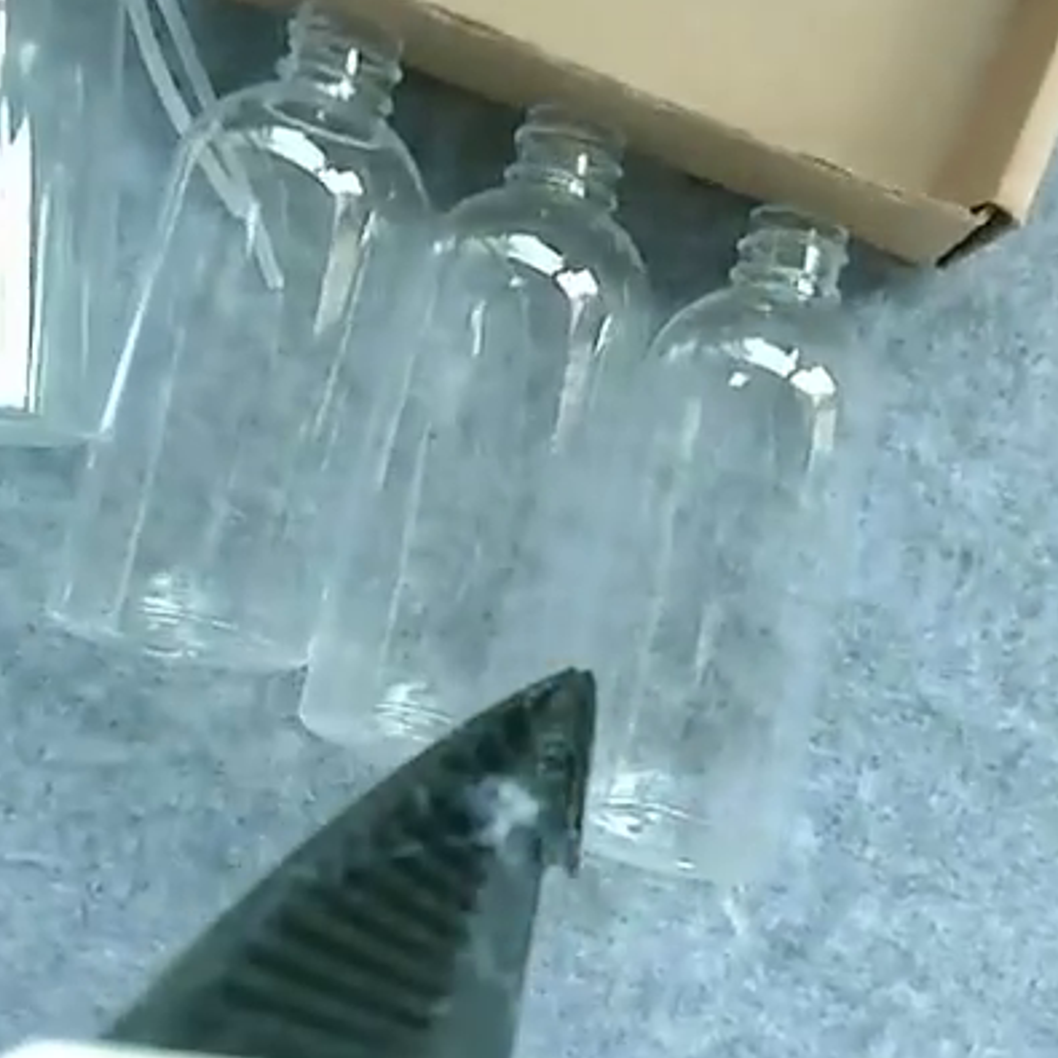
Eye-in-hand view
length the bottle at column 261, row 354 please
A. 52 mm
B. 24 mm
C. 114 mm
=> C
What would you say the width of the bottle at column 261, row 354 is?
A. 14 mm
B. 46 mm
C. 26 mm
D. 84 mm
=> B
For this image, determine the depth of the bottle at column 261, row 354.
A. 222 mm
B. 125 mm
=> A
